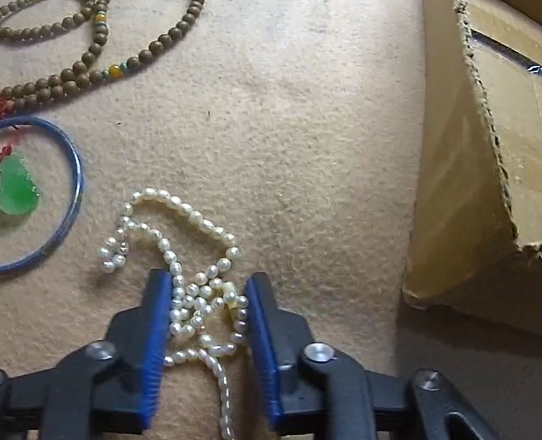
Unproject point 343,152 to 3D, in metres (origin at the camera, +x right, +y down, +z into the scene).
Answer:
(0.030, -0.027, 0.148)

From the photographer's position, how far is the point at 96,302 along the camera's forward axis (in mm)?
116

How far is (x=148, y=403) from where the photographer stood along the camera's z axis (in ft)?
0.223

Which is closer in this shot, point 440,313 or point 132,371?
point 132,371

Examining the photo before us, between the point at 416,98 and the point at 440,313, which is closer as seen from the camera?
the point at 440,313

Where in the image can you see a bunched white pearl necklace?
(193,284)

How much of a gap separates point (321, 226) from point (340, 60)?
0.087 meters

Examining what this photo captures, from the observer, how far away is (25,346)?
0.105 metres

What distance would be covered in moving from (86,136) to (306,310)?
11.0 cm

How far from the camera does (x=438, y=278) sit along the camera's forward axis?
0.102 meters

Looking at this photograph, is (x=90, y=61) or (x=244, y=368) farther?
(x=90, y=61)

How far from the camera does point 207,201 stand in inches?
5.26

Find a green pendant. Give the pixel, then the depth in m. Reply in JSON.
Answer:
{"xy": [16, 186], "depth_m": 0.123}

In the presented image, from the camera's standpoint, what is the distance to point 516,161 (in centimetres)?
15.3

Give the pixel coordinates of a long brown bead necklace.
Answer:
(101,34)

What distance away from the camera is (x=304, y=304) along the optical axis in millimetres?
125

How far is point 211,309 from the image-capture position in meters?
0.120

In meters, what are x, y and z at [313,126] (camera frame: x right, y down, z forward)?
(0.018, -0.038, 0.151)

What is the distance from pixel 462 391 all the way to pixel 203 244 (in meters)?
0.115

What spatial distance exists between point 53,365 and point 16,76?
0.142 metres
